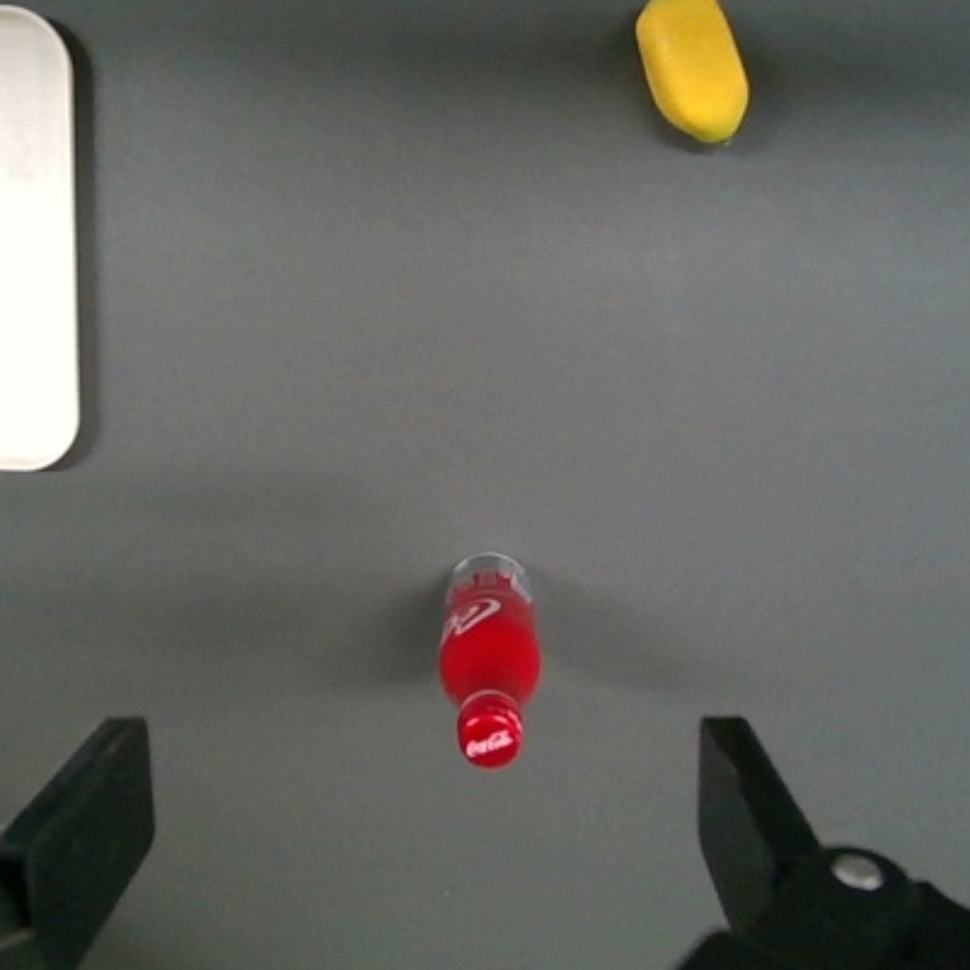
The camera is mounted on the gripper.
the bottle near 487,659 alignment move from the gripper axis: right: 1.5 centimeters, down: 10.0 centimeters
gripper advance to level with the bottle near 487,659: 27.9 centimeters
